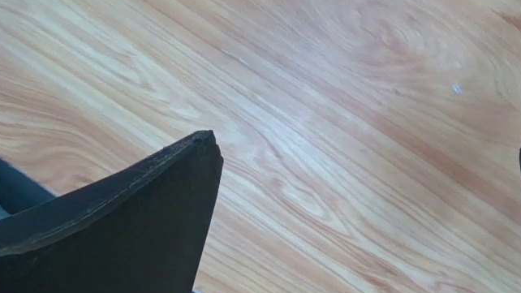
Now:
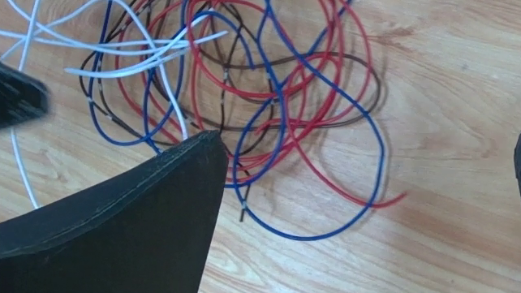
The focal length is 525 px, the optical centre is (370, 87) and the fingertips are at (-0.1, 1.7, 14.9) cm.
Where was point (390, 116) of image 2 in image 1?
[508, 104]
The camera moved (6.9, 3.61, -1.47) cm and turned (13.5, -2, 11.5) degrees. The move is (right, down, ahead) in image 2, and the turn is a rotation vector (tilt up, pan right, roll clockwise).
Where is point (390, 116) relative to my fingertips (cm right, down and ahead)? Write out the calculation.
In image 1: (508, 104)
Lens distortion: small
Without the rotation = (508, 104) rotated by (-13.5, 2, -11.5) degrees = (546, 200)
Disparity in x = 546 - 390 = 156 px
Pixels from centre = 546 - 370 = 176 px
Depth = (focal length * move right - pixels from centre * move ahead) / disparity = (525 * 6.9 - 176 * (-1.47)) / 156 = (3622.5 - (-258.72)) / 156 = 3881.22 / 156 = 24.9 cm
Right of the camera = (x - centre x) * depth / focal length = (390 - 370) * 24.9 / 525 = 0.9 cm
Down from the camera = (y - centre y) * depth / focal length = (116 - 87) * 24.9 / 525 = 1.4 cm
From the fingertips = (right, down, depth) - fingertips = (0.9, 1.4, 24.9) - (-0.1, 1.7, 14.9) = (1.0, -0.3, 10.0) cm
Is that point where the fingertips would close? no
